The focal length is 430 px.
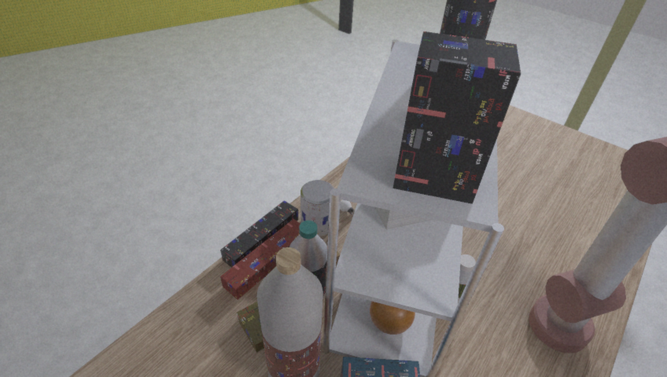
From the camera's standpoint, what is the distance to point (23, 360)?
5.153 feet

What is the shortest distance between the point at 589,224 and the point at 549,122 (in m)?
0.43

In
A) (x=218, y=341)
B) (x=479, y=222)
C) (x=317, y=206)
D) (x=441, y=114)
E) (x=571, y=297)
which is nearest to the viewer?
(x=441, y=114)

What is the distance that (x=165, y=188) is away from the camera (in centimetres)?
225.7

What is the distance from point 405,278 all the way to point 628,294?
0.55 m

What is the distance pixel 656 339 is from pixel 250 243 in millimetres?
1777

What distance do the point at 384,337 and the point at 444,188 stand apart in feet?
1.30

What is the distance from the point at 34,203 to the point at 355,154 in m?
2.21

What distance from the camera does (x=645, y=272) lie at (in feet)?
6.52

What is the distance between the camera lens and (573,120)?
1.94 metres

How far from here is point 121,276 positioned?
6.081 feet

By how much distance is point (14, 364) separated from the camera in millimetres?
1559

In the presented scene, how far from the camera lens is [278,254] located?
52.5cm

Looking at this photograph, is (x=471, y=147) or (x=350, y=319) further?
(x=350, y=319)

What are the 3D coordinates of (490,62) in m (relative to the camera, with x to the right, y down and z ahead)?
(0.142, -0.115, 0.390)

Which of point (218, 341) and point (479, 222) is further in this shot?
point (218, 341)

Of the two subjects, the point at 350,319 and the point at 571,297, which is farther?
the point at 350,319

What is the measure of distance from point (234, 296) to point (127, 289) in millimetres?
1206

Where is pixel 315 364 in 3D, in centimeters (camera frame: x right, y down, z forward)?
(-2.8, 27.4, 66.8)

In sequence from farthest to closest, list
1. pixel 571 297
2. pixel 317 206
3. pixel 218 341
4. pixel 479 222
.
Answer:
pixel 317 206, pixel 218 341, pixel 571 297, pixel 479 222

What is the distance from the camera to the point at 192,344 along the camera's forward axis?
2.494ft

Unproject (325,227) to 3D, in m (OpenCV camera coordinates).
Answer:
(-0.018, 0.085, 0.934)

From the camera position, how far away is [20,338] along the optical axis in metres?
1.63
